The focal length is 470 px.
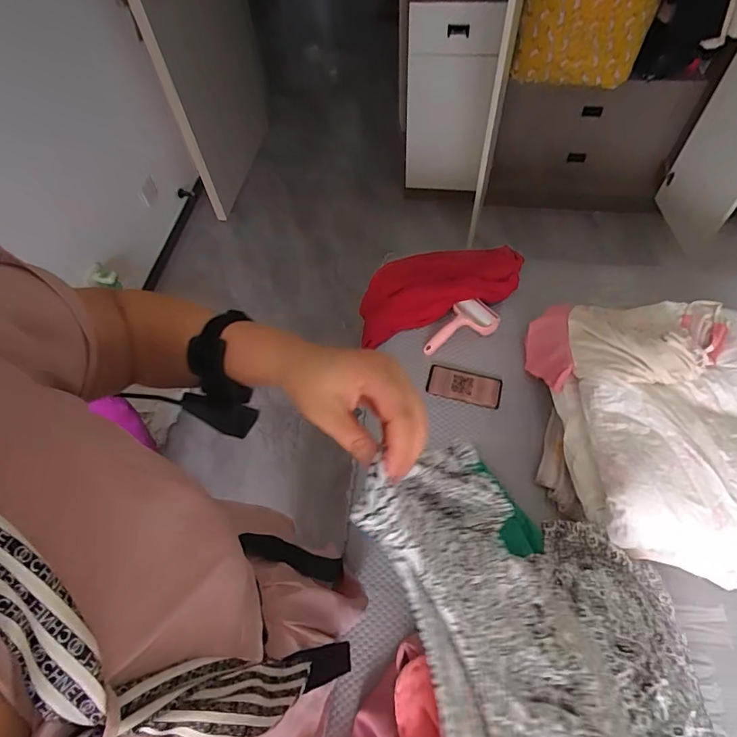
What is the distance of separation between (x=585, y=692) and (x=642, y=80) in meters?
1.762

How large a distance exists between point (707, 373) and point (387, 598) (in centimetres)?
68.4

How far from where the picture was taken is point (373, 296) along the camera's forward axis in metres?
1.083

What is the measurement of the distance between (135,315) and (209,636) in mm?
274

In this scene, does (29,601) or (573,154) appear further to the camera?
(573,154)

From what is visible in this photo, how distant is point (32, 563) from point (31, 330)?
143mm

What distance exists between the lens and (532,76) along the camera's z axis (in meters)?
1.423

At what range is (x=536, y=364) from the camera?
96.9cm

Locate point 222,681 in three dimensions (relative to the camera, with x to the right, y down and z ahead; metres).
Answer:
(-0.080, 0.171, 0.257)

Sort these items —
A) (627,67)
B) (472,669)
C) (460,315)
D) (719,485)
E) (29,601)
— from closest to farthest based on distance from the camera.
(29,601) < (472,669) < (719,485) < (460,315) < (627,67)

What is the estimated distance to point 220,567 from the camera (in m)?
0.277

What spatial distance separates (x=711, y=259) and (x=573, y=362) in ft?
3.758

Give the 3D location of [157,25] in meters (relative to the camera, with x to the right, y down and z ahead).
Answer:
(-0.623, -1.015, 1.388)

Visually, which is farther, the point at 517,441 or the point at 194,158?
the point at 194,158

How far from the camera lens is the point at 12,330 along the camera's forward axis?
0.254m

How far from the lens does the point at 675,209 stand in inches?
66.86

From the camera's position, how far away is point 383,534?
302 millimetres

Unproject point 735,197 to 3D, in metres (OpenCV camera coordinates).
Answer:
(1.173, -0.547, 1.499)

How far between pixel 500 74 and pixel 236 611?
152.5 centimetres

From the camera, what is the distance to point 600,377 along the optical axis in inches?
32.07

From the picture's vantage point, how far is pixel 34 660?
176 millimetres

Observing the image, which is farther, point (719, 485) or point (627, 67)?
point (627, 67)

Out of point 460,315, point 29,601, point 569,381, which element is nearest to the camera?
point 29,601
